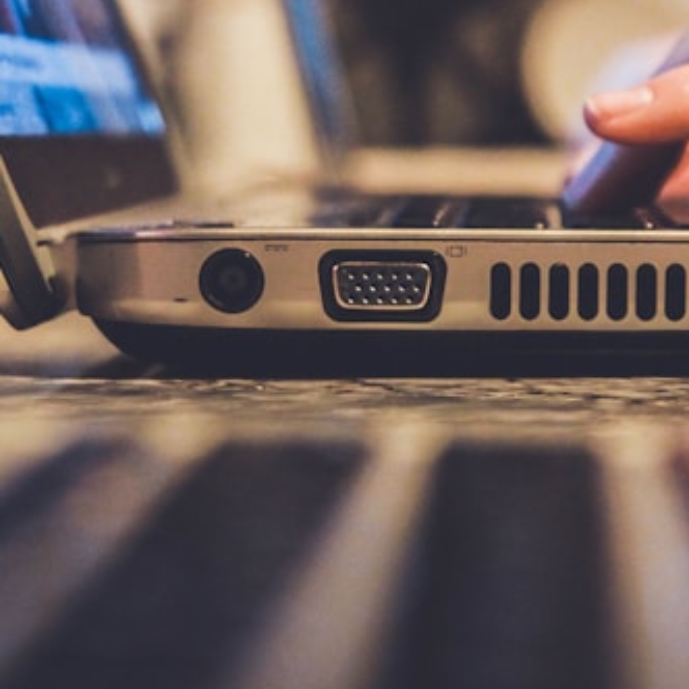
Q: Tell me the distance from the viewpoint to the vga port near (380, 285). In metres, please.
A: 0.381
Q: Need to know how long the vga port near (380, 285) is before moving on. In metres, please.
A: 0.018
